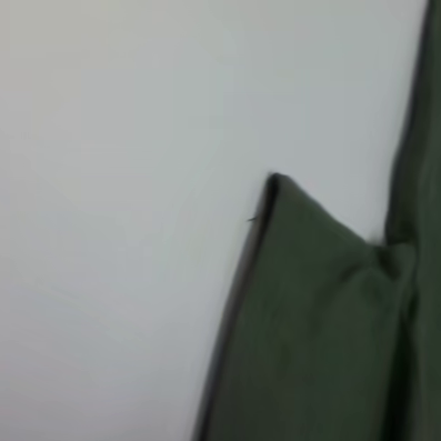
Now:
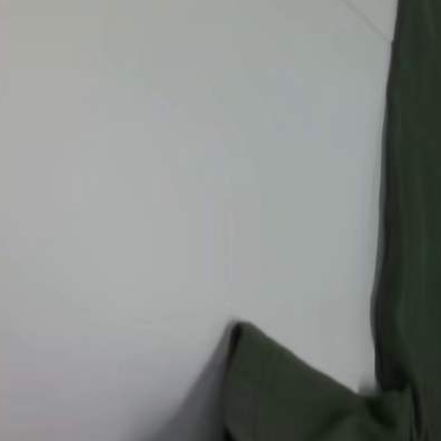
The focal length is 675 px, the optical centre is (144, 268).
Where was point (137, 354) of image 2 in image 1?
[199, 123]
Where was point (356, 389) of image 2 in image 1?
[366, 237]
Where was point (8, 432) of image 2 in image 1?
[80, 143]
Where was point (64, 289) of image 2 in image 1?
[148, 30]
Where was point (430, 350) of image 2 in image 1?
[432, 222]
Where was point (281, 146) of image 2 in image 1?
out of view
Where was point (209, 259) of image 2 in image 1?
[272, 63]
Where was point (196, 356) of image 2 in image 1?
[246, 147]
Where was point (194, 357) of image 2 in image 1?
[245, 148]
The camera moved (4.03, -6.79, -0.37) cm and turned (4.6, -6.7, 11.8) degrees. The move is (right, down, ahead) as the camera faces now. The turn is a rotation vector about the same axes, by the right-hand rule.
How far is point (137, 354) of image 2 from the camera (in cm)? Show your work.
In image 1: (199, 123)
Lens distortion: small
Without the rotation = (199, 123) rotated by (-4.6, 6.7, -11.8) degrees = (252, 161)
Disparity in y = 161 - 354 = -193 px
Pixels from centre = 161 - 268 = -107 px
Depth = (focal length * move down - pixels from centre * move ahead) / disparity = (675 * (-6.79) - (-107) * (-0.37)) / (-193) = (-4583.25 - 39.59) / (-193) = -4622.84 / (-193) = 24.0 cm
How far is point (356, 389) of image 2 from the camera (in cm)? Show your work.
In image 1: (366, 237)
Lens distortion: small
Without the rotation = (366, 237) rotated by (-4.6, 6.7, -11.8) degrees = (450, 236)
Disparity in y = 236 - 389 = -153 px
Pixels from centre = 236 - 268 = -32 px
Depth = (focal length * move down - pixels from centre * move ahead) / disparity = (675 * (-6.79) - (-32) * (-0.37)) / (-153) = (-4583.25 - 11.84) / (-153) = -4595.09 / (-153) = 30.0 cm
